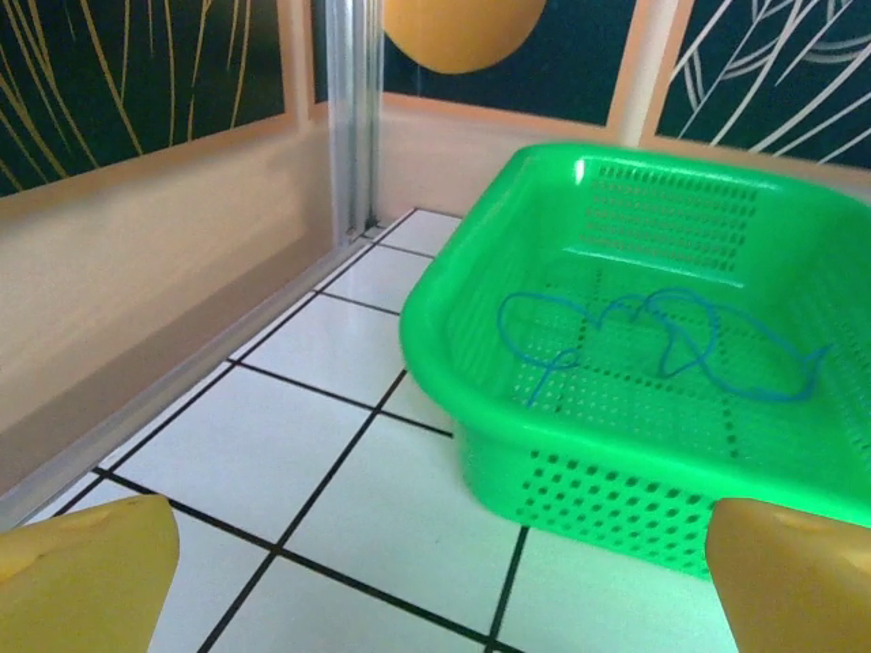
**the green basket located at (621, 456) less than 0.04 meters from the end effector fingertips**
nope

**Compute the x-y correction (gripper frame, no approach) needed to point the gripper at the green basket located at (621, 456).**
right 0.059 meters, then down 0.041 meters

